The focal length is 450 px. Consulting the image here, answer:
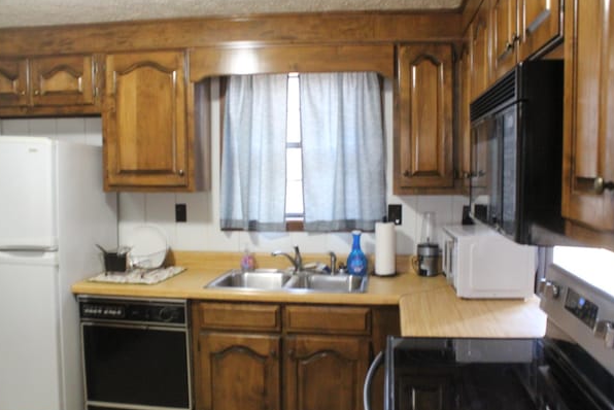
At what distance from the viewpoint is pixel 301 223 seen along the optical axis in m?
2.74

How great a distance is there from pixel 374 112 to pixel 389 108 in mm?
119

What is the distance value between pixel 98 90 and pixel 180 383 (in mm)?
1676

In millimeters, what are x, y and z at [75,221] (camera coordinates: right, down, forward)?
(-1255, 93, 2475)

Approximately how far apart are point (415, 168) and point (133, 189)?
1.57 m

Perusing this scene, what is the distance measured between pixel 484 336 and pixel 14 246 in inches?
90.2

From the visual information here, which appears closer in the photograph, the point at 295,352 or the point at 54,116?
the point at 295,352

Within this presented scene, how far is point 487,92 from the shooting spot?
1326mm

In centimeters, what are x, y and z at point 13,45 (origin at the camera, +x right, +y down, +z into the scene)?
(-169, -92, 265)

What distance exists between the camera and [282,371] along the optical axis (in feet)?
7.38

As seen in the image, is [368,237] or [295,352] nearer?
[295,352]

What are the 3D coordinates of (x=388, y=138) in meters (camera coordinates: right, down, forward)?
(0.48, -0.39, 2.66)

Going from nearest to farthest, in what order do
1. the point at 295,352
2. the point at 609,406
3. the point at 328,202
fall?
the point at 609,406 < the point at 295,352 < the point at 328,202

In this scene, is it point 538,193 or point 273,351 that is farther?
point 273,351

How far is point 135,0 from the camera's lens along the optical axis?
7.37ft

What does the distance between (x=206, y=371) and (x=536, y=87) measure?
6.53ft

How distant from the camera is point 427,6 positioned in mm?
2301

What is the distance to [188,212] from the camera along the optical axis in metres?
2.86

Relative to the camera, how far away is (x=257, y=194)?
8.93 feet

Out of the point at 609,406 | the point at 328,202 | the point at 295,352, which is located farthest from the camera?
the point at 328,202

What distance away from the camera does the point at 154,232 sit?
9.35 ft

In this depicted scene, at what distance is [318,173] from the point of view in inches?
104

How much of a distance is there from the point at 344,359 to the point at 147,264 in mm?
1368
